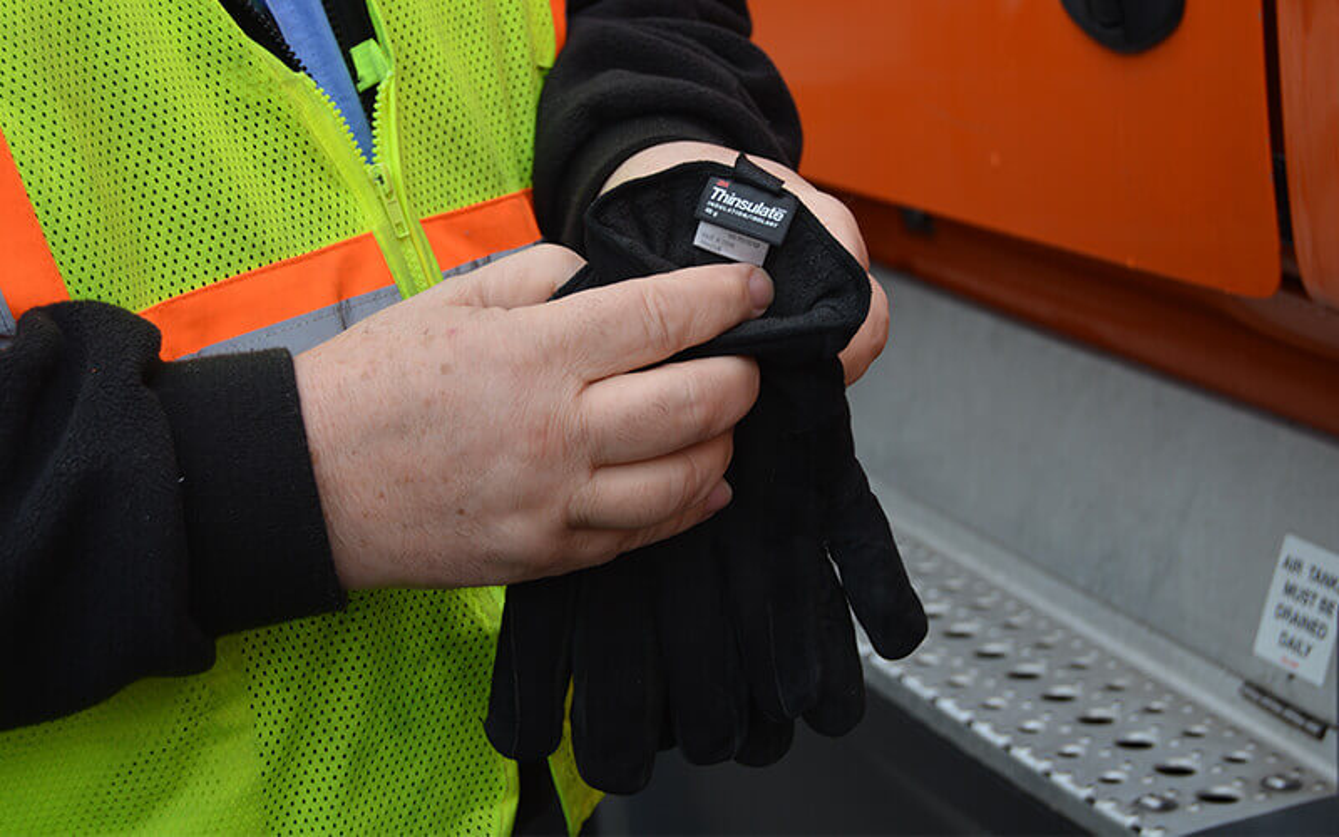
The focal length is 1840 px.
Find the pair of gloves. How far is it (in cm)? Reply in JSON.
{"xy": [737, 569], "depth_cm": 70.1}
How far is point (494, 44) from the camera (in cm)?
75.2
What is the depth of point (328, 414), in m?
0.605
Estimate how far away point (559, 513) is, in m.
0.616
